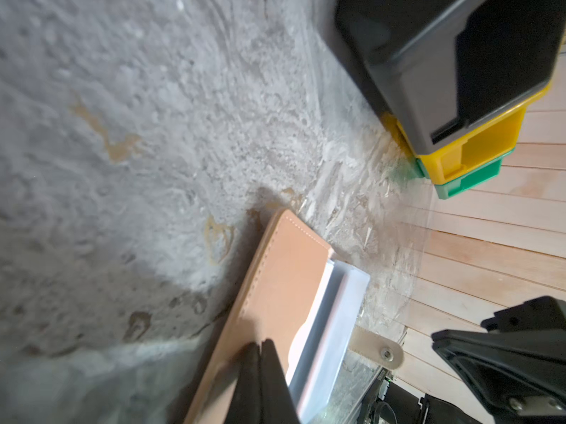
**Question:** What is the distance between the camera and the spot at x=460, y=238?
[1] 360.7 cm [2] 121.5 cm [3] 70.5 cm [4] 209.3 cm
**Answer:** 3

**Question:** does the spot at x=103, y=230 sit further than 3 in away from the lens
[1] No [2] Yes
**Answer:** 1

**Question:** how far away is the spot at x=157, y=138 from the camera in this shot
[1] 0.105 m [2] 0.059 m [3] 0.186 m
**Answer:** 2

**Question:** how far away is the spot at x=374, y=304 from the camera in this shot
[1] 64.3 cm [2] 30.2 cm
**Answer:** 2

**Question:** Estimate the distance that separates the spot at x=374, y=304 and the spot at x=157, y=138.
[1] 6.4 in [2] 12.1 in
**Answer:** 2

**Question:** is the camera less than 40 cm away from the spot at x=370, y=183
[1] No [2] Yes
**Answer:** 2

